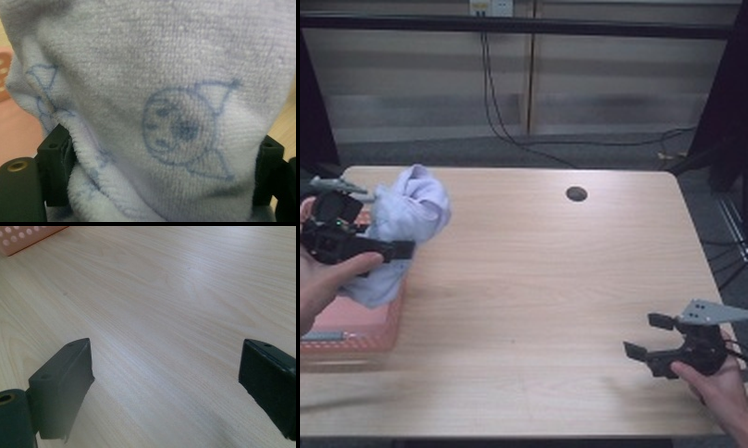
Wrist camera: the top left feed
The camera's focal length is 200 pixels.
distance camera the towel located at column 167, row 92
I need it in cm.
5.7 cm.
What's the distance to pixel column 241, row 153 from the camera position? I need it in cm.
6.2 cm.
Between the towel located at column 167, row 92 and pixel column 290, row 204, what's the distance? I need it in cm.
5.4 cm.
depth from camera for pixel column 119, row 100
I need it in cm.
6.3 cm.
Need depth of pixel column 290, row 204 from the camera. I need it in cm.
6.7 cm.
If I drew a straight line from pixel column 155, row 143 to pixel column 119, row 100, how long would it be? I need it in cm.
1.8 cm.
